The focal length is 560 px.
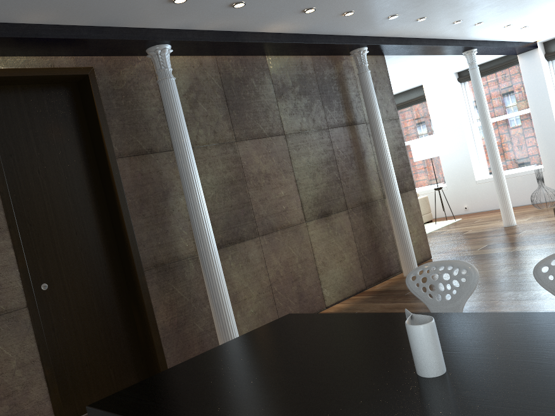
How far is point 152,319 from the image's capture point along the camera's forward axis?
4.82 meters

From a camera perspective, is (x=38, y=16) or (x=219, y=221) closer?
(x=38, y=16)

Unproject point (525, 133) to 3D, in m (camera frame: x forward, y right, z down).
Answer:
(11.26, 4.97, -1.50)

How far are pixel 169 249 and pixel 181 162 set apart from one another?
2.60 ft

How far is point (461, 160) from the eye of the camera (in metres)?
12.0

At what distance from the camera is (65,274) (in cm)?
461

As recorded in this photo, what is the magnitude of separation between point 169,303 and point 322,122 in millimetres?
2951

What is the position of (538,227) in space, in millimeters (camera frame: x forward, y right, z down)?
(8333, 3860, 285)

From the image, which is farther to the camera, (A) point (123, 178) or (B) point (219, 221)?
(B) point (219, 221)

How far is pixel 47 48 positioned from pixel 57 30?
0.77ft

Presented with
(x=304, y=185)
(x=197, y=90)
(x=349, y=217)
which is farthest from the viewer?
(x=349, y=217)

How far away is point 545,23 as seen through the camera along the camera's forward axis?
8.82 m

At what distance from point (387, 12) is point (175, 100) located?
258 cm

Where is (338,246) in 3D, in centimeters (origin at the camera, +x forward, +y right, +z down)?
(657, 71, 45)

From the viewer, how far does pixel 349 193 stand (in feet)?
22.5

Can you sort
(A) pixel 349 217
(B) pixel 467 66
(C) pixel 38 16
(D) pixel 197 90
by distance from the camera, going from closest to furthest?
(C) pixel 38 16 < (D) pixel 197 90 < (A) pixel 349 217 < (B) pixel 467 66

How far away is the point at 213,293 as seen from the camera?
16.3ft

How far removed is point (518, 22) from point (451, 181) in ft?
15.0

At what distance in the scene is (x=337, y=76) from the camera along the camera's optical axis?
7012 mm

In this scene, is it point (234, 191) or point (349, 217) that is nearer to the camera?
point (234, 191)

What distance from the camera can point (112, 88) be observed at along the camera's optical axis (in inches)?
192

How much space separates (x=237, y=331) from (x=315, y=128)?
2698 millimetres

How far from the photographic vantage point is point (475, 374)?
1.67m
